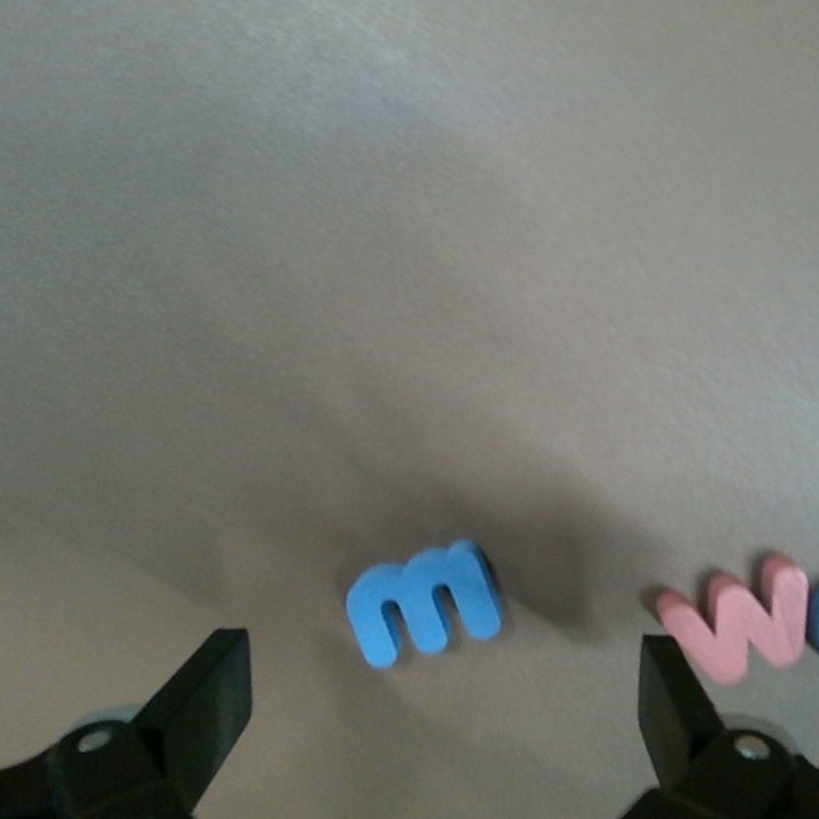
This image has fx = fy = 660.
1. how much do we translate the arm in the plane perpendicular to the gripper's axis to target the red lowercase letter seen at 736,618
7.0cm to the right and 1.4cm up, then it's aligned.
